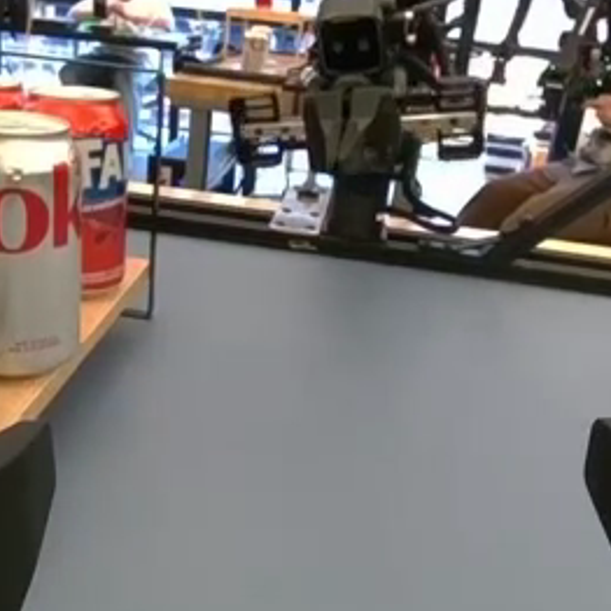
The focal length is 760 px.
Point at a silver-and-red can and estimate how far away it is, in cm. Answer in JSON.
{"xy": [24, 166], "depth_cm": 33.0}
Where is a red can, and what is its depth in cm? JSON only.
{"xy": [87, 106], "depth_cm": 43.8}
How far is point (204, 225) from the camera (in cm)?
79.3
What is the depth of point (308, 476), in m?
0.412
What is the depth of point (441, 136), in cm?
54.1
